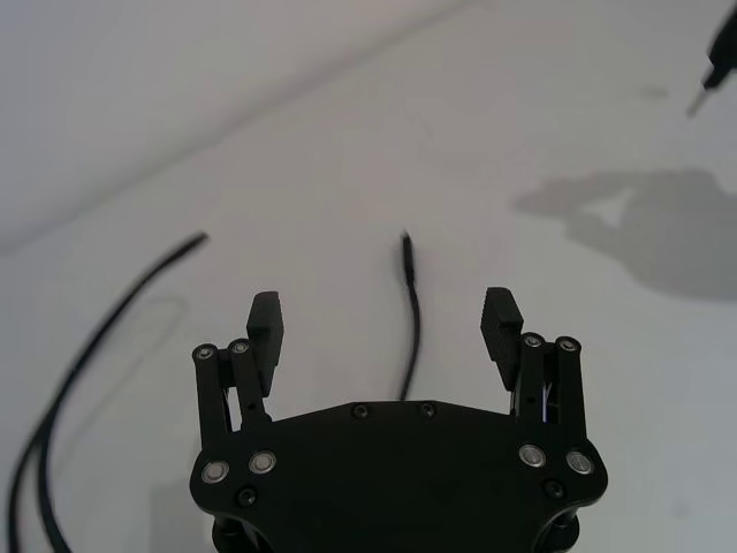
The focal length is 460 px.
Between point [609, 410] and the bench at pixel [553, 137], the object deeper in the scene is the bench at pixel [553, 137].
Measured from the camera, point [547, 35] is 0.486 metres away.
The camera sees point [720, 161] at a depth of 0.298 metres.
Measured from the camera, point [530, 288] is 0.265 metres away.
